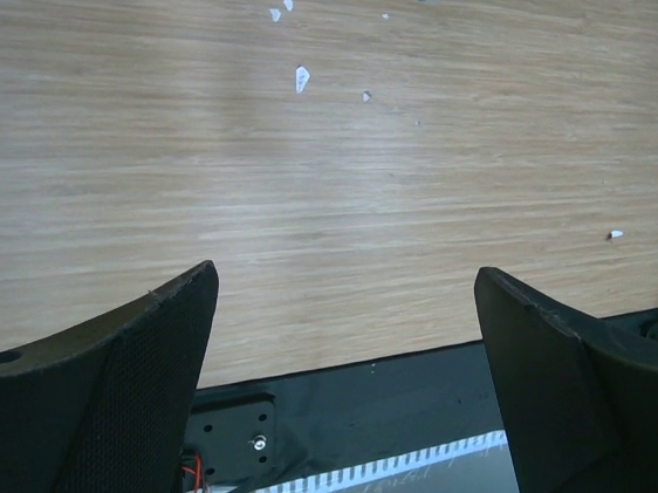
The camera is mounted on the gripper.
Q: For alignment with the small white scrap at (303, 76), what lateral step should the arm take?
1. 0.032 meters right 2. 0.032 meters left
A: 2
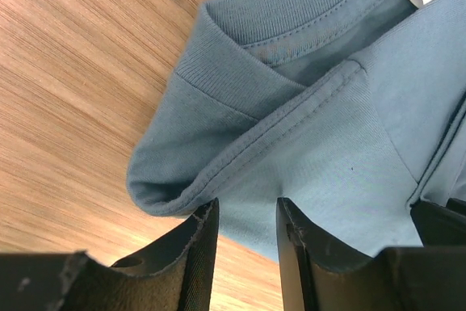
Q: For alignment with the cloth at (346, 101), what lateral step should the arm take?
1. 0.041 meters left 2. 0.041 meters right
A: 2
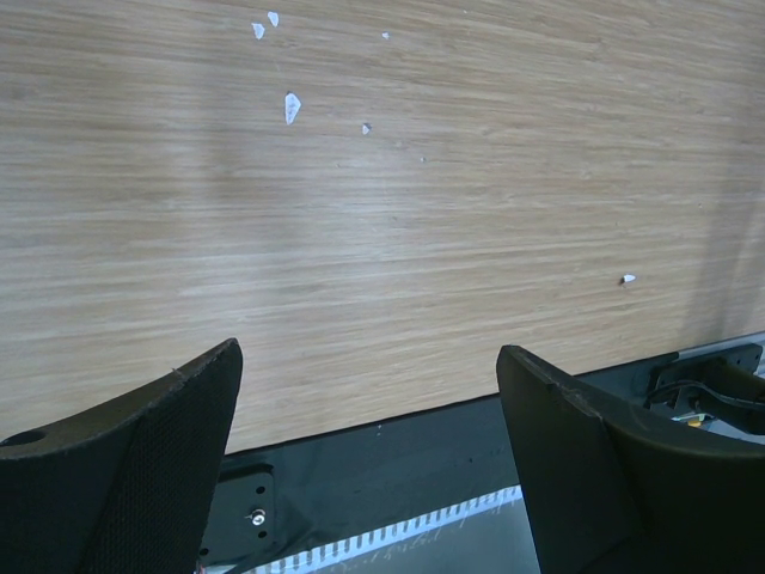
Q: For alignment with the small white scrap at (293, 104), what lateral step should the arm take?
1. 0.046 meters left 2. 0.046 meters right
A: 1
